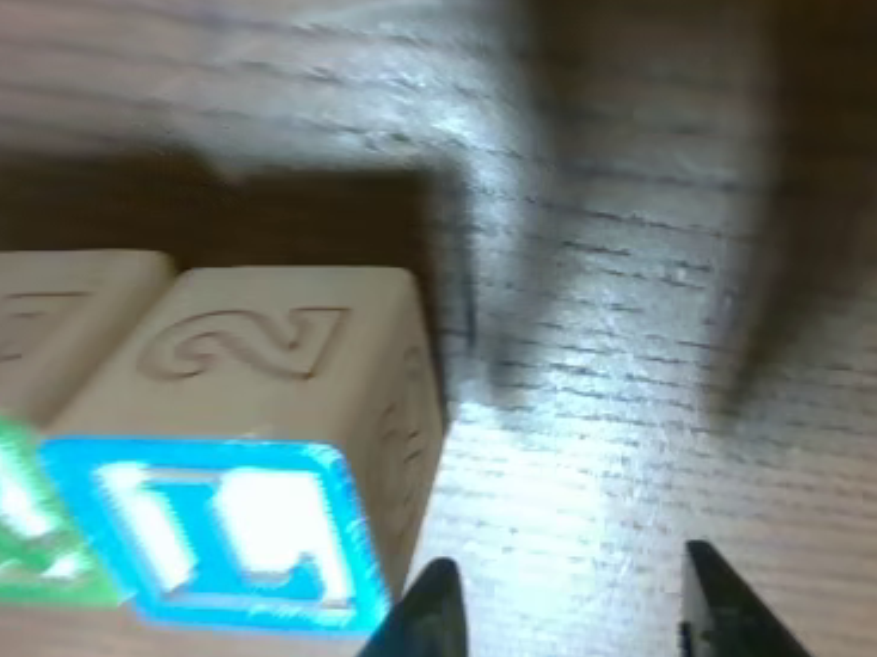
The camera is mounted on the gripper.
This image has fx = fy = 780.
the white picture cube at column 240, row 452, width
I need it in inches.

1.7 inches

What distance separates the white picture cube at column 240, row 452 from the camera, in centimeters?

7.3 centimeters

